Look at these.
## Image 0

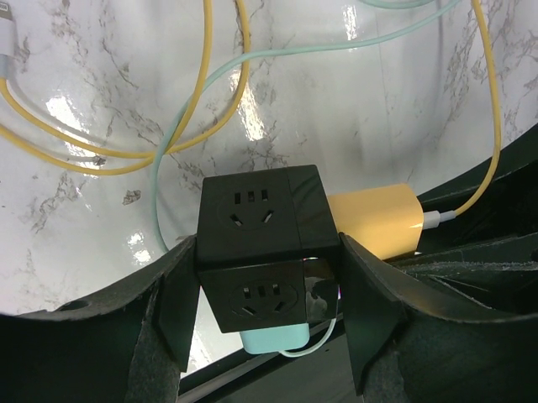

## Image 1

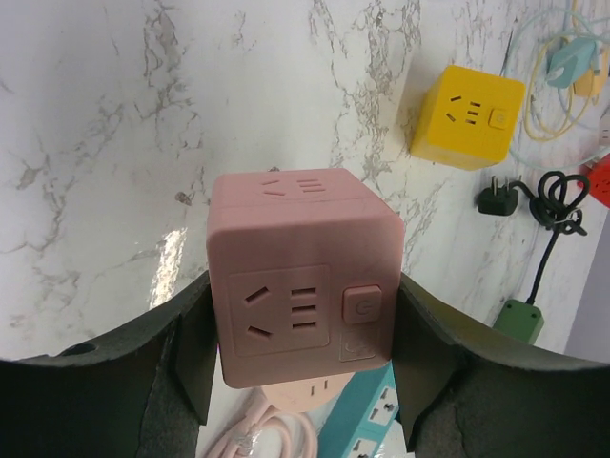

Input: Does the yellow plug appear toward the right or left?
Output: right
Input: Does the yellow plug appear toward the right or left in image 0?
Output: right
